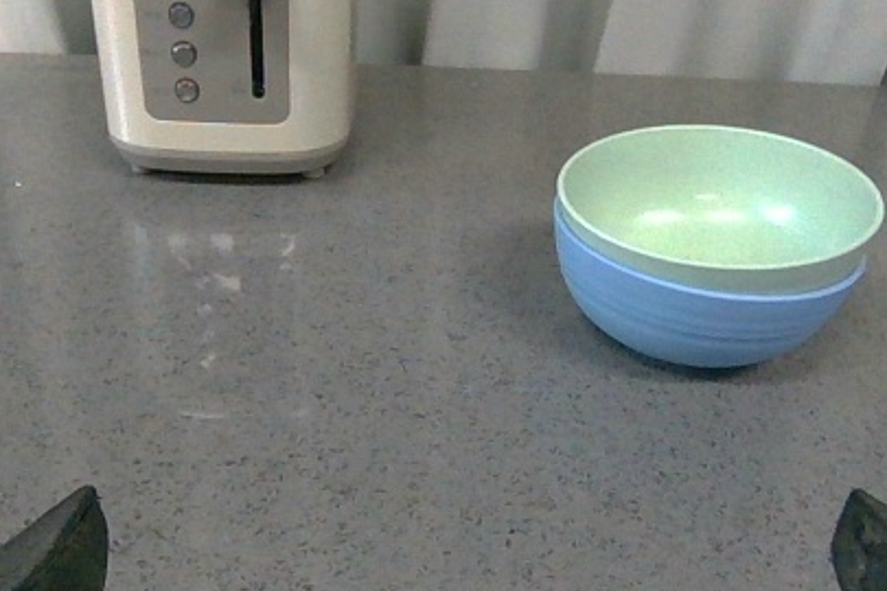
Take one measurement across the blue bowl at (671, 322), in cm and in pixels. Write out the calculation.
Real size ≈ 10.9 cm
Opposite edges: (563, 274), (826, 321)
Size in the image = √((826 - 563)² + (321 - 274)²) = 267 px
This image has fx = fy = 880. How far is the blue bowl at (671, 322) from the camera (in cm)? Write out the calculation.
Depth = focal length × real size / size in the image = 880 × 10.9 / 267 = 35.9 cm
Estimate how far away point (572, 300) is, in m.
0.434
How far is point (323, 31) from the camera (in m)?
0.490
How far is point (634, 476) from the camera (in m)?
0.328
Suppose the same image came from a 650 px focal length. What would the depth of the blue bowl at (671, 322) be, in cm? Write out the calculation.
Depth = focal length × real size / size in the image = 650 × 10.9 / 267 = 26.5 cm
